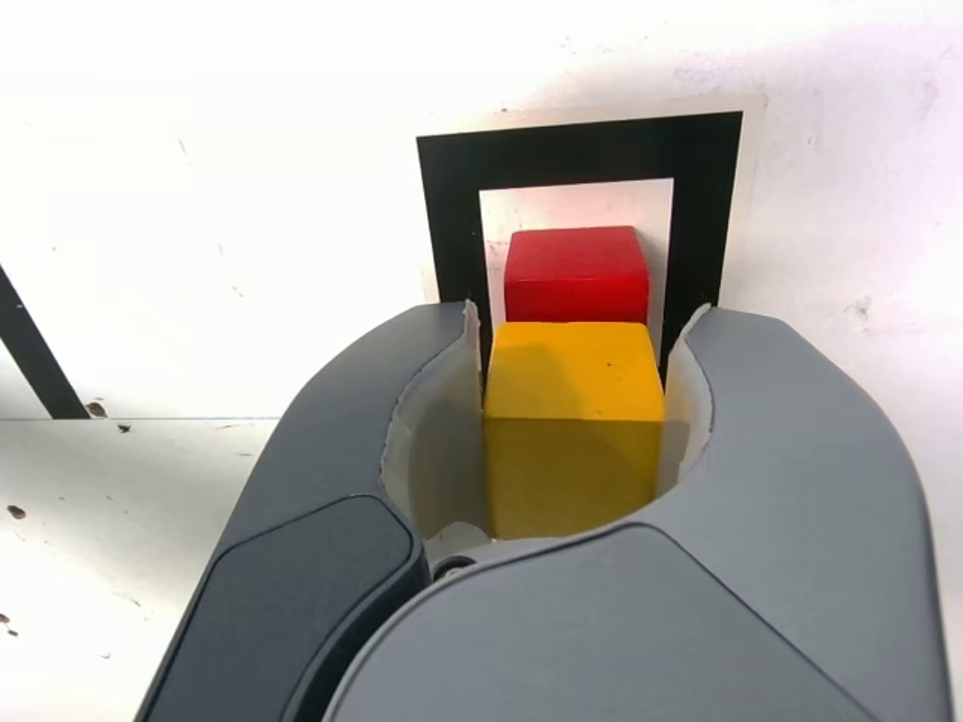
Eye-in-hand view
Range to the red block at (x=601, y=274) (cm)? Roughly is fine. 16 centimeters
